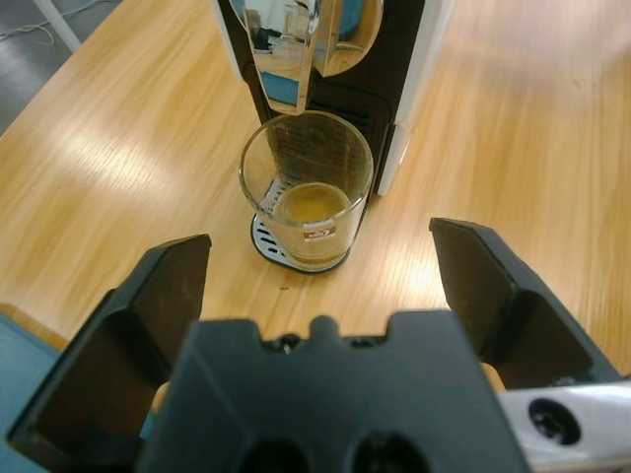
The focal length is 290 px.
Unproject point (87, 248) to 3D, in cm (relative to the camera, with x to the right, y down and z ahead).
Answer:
(-21.2, -0.6, 26.3)

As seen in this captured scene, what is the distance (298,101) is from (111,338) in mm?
108

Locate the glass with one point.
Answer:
(308, 159)

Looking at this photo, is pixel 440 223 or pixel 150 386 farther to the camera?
pixel 440 223

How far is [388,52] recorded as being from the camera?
124 millimetres

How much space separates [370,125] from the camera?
0.17 m

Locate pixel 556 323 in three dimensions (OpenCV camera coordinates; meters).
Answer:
(0.054, 0.016, 0.067)

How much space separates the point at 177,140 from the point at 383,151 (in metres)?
0.22

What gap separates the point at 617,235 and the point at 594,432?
1.003 feet

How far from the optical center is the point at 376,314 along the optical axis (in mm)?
237

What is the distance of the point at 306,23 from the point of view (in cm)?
10.0

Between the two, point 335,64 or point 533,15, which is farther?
point 533,15

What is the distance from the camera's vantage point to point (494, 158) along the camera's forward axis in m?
0.28

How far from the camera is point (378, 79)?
13.8 centimetres

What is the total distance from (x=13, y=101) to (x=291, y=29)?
205.6cm

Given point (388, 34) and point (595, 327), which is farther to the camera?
point (595, 327)

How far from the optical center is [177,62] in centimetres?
33.8

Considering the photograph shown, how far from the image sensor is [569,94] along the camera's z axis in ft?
1.00
